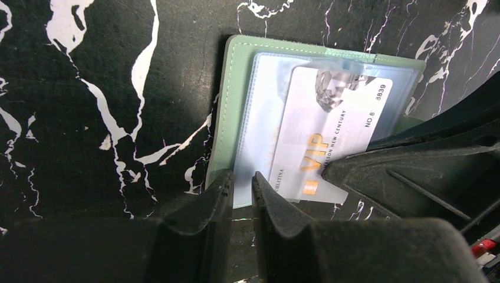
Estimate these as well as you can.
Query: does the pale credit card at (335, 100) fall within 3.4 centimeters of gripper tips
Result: No.
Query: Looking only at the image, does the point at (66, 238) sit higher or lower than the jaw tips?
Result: Lower.
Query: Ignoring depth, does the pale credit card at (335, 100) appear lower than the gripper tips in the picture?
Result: No.
